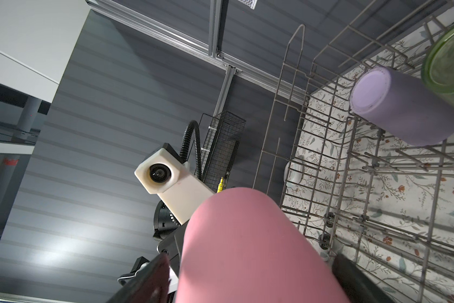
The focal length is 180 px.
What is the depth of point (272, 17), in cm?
54.0
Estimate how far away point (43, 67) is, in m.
1.54
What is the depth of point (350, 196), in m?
0.45
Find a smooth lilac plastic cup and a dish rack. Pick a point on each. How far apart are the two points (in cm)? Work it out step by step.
Smooth lilac plastic cup: pixel (391, 98), depth ≈ 22.4 cm
Dish rack: pixel (416, 211), depth ≈ 30.7 cm
Difference across the image ≈ 18.5 cm
Depth difference = 30.7 - 22.4 = 8.3 cm
Straight-line distance = √(difference across the image² + depth difference²) = √(18.5² + 8.3²) = 20.3 cm
